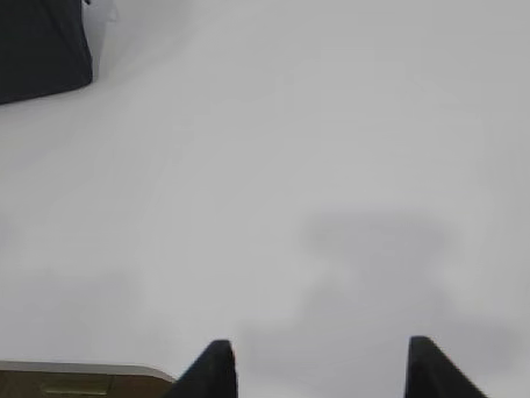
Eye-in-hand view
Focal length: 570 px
Question: The bag at (14, 49) is the target. How far do I shift sideways and vertically to align?
A. 224 mm left, 37 mm down
B. 224 mm right, 37 mm up
C. 224 mm right, 37 mm down
D. 224 mm left, 37 mm up
Answer: D. 224 mm left, 37 mm up

Question: how far forward along the tool axis is the bag at (14, 49) relative to the finger tips
A. 581 mm
B. 372 mm
C. 153 mm
D. 238 mm
Answer: B. 372 mm

